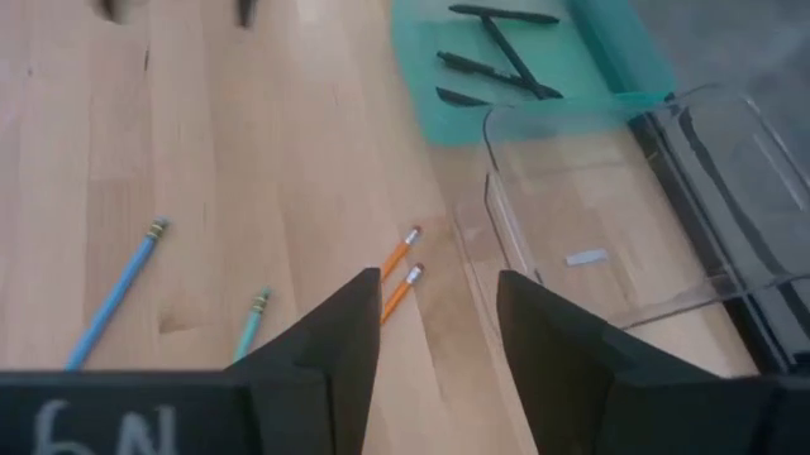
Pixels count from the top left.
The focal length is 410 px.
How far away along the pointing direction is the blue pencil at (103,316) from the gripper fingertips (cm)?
14.3
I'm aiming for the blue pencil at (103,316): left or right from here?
left
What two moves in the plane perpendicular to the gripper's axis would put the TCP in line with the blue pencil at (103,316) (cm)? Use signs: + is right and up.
(-21.6, -9.9)
